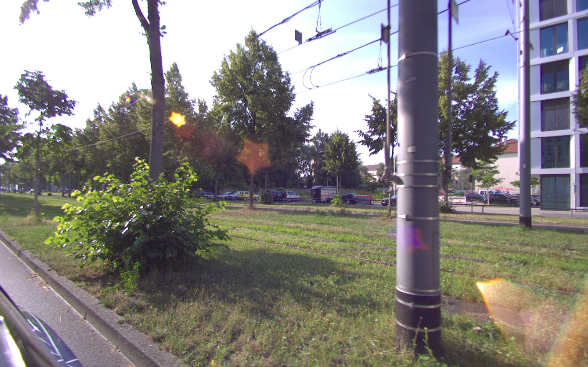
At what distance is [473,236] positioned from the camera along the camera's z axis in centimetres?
933

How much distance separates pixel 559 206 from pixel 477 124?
48.2 ft

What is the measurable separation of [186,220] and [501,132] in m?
23.7

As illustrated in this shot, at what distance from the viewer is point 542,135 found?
1122 inches

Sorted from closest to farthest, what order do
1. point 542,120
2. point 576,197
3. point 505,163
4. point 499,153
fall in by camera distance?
point 499,153, point 576,197, point 542,120, point 505,163

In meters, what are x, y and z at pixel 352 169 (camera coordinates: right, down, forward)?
(5.73, -1.13, 27.55)

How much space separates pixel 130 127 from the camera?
30.5 metres

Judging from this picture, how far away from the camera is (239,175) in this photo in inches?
3124

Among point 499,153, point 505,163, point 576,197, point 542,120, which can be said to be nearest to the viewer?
point 499,153

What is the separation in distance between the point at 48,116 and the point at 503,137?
85.7 feet

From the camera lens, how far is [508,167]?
78407 millimetres

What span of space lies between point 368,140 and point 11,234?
43.7 feet

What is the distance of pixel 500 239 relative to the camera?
893 cm

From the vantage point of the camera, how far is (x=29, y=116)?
11834 mm

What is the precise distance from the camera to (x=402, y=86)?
2458 mm

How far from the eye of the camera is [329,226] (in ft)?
42.2

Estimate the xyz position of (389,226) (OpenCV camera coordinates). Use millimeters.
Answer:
(4019, 1701, 12245)

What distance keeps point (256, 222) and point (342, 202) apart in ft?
49.4

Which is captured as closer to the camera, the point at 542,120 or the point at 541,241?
the point at 541,241

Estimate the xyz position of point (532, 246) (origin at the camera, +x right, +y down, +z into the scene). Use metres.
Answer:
(6.37, 1.62, 8.00)

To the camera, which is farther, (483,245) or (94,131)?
(94,131)

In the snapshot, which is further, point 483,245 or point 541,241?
point 541,241

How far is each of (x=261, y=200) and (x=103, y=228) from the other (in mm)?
24092
